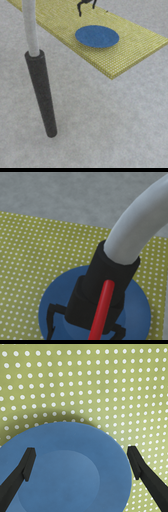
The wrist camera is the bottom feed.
Which is more close to camera, the spot at (161, 415) or the spot at (2, 400)?
spot at (2, 400)
Say the depth of the plate @ (62, 470). Give it in inches.
10.8
camera to the spot at (122, 364) distance pls
Give it in inches.
10.0
In this picture, how far from the camera is the spot at (162, 438)? Give it in inches.
12.3
Can you estimate how far the plate @ (62, 470) is from the spot at (2, 400)? Give it in inches.
5.7
how far apart the spot at (122, 364) and the spot at (162, 438)
Give it in inches.
6.2
What's the depth to the spot at (91, 453)? Give it in inches.
10.8
